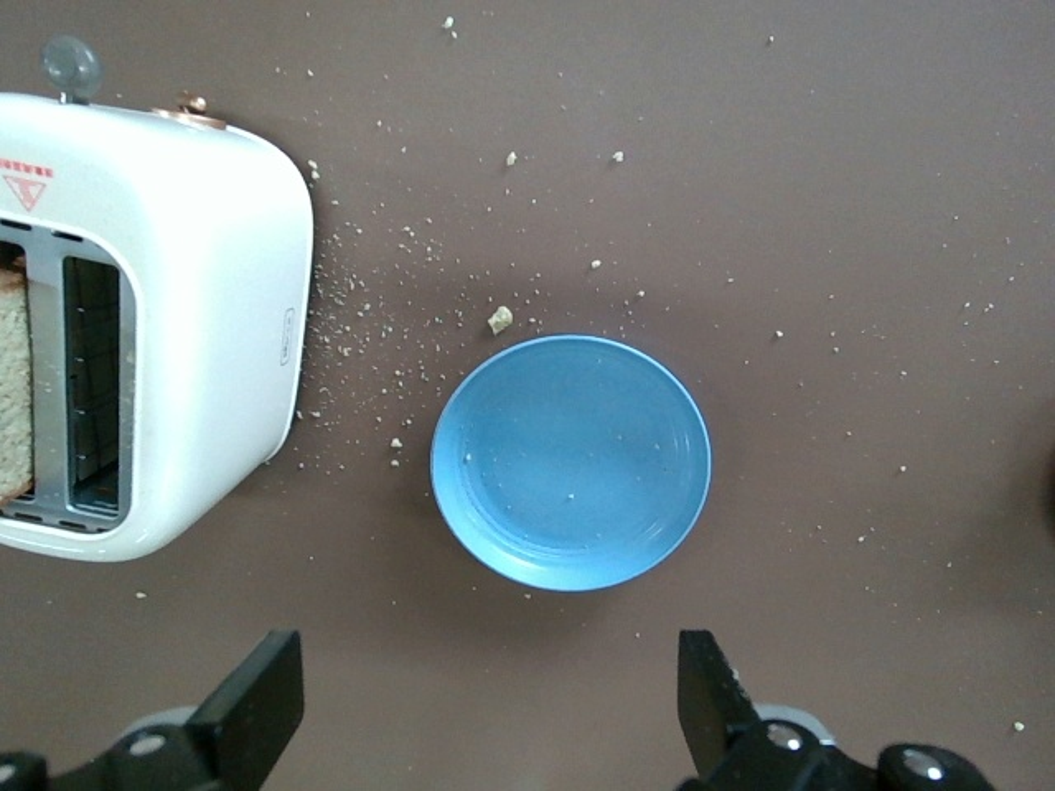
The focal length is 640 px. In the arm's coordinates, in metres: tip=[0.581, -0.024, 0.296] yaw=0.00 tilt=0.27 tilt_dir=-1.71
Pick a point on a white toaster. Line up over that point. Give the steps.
White toaster: pixel (155, 226)
Where the gripper would land: (531, 351)
Gap right in the image ~ -0.155 m
Gap up in the image ~ 0.095 m
Image right, in the arm's axes = (cos(yaw), sin(yaw)) = (cos(0.00), sin(0.00)) = (1.000, 0.000)
Image up, in the arm's axes = (-sin(yaw), cos(yaw)) = (0.000, 1.000)
Move = gap right * image right + gap up * image up = -0.155 * (1.000, 0.000) + 0.095 * (0.000, 1.000) = (-0.155, 0.095) m
New position = tip + move = (0.581, -0.024) + (-0.155, 0.095) = (0.426, 0.071) m
Length of the move = sqrt((-0.155)**2 + 0.095**2) = 0.182 m
Lined up before the move (within 0.02 m)? 0.182 >= 0.02, so no
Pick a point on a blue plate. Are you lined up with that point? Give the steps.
Blue plate: pixel (572, 449)
Where the gripper would land: (531, 351)
Gap right in the image ~ 0.028 m
Gap up in the image ~ -0.077 m
Image right, in the arm's axes = (cos(yaw), sin(yaw)) = (cos(0.00), sin(0.00)) = (1.000, 0.000)
Image up, in the arm's axes = (-sin(yaw), cos(yaw)) = (0.000, 1.000)
Move = gap right * image right + gap up * image up = 0.028 * (1.000, 0.000) + (-0.077) * (0.000, 1.000) = (0.028, -0.077) m
New position = tip + move = (0.581, -0.024) + (0.028, -0.077) = (0.609, -0.101) m
Length of the move = sqrt(0.028**2 + (-0.077)**2) = 0.082 m
Lined up (within 0.02 m)? 0.082 >= 0.02, so no
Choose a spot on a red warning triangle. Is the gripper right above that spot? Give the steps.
Red warning triangle: pixel (27, 190)
Where the gripper would land: (531, 351)
Gap right in the image ~ -0.204 m
Gap up in the image ~ 0.110 m
Image right, in the arm's axes = (cos(yaw), sin(yaw)) = (cos(0.00), sin(0.00)) = (1.000, 0.000)
Image up, in the arm's axes = (-sin(yaw), cos(yaw)) = (0.000, 1.000)
Move = gap right * image right + gap up * image up = -0.204 * (1.000, 0.000) + 0.110 * (0.000, 1.000) = (-0.204, 0.110) m
New position = tip + move = (0.581, -0.024) + (-0.204, 0.110) = (0.377, 0.086) m
Length of the move = sqrt((-0.204)**2 + 0.110**2) = 0.232 m
Lined up (within 0.02 m)? 0.232 >= 0.02, so no
